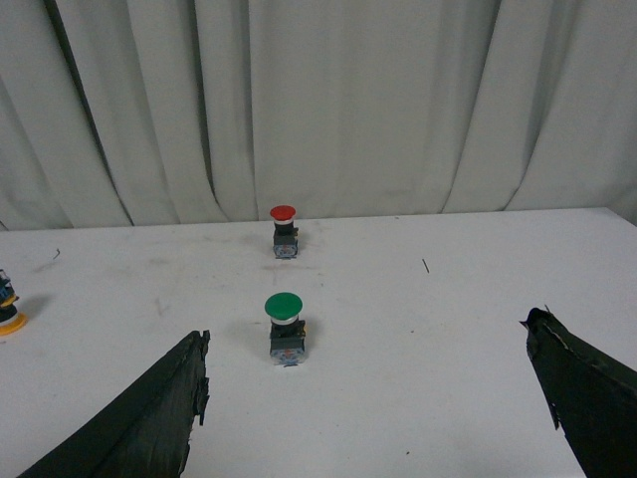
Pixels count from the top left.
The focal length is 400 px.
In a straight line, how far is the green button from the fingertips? approximately 306 millimeters
